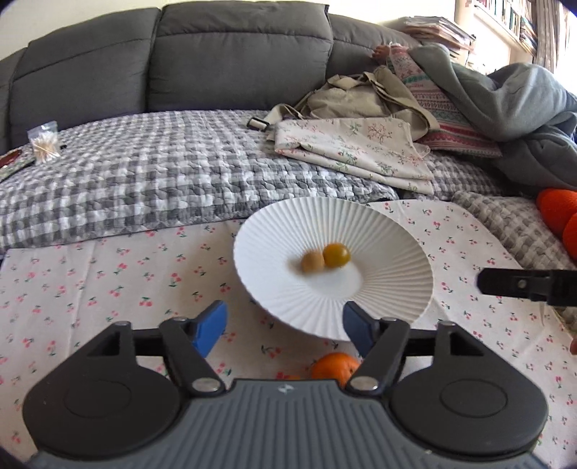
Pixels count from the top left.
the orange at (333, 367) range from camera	0.18 m
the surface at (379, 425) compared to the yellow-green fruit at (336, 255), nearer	The surface at (379, 425)
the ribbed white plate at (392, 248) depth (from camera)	0.31 m
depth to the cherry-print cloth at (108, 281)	0.26 m
